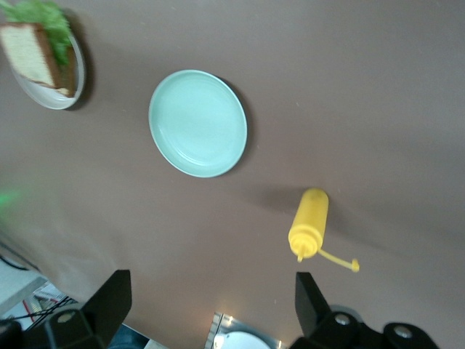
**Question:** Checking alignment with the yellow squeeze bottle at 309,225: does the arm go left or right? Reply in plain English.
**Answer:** Relative to my fingers, the yellow squeeze bottle at 309,225 is on my right.

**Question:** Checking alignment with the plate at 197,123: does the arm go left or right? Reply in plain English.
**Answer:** Relative to my fingers, the plate at 197,123 is on my left.

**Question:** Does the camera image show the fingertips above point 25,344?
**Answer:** Yes.

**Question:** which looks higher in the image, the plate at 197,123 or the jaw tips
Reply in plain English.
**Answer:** In the image, the plate at 197,123 appears higher than the jaw tips.

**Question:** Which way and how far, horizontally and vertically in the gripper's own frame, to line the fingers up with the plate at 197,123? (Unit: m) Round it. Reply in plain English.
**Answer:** In the tool frame, pointing the fingers straight at the plate at 197,123 calls for a shift of 0.05 metres left and 0.12 metres up.

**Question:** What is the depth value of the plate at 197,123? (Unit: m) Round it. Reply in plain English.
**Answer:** The image puts the plate at 197,123 at a depth of 0.53 metres.

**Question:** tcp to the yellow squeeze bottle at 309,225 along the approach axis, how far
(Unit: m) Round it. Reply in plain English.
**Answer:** The gripper's remaining advance to be level with the yellow squeeze bottle at 309,225 is 0.20 metres.

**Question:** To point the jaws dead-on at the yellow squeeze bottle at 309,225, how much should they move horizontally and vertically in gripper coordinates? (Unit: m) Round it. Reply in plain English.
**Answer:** The alignment correction needed for the yellow squeeze bottle at 309,225 in the gripper's frame is 0.11 metres right and 0.03 metres down.

